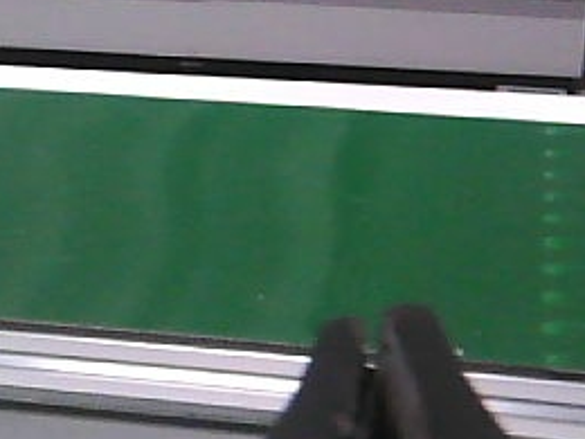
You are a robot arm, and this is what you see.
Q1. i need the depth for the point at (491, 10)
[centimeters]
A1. Approximately 59.1 cm.

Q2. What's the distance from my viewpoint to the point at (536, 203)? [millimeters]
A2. Approximately 372 mm.

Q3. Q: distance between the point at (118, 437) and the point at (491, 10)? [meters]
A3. Approximately 0.319 m.

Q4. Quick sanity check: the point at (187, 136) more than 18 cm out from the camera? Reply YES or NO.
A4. YES.

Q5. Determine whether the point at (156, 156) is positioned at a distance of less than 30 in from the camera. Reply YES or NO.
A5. YES.

